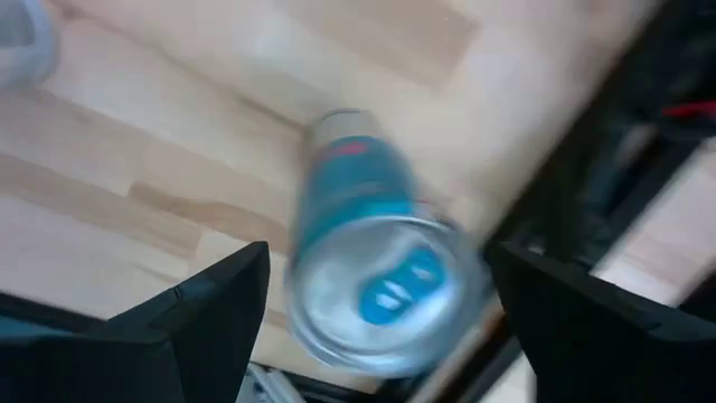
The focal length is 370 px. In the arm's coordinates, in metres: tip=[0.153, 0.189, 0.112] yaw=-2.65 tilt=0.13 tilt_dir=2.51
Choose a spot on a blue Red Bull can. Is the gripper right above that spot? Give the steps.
Blue Red Bull can: pixel (386, 275)
Going straight down, the gripper lands at: (390, 259)
Offset right in the image: about -0.003 m
Offset up in the image: about 0.006 m (measured in the arm's xy plane; from this camera angle, the point appears below the landing spot)
Image right, in the arm's axes = (cos(yaw), sin(yaw)) = (cos(-2.65), sin(-2.65)) = (-0.882, -0.472)
Image up, in the arm's axes = (-sin(yaw), cos(yaw)) = (0.472, -0.882)
Move = offset right * image right + offset up * image up = -0.003 * (-0.882, -0.472) + 0.006 * (0.472, -0.882) = (0.005, -0.004) m
Goal = tip + move = (0.153, 0.189) + (0.005, -0.004) = (0.158, 0.185) m
Distance to move = sqrt(0.005^2 + (-0.004)^2) = 0.006 m
Lined up (within 0.02 m)? 0.006 < 0.02, so yes
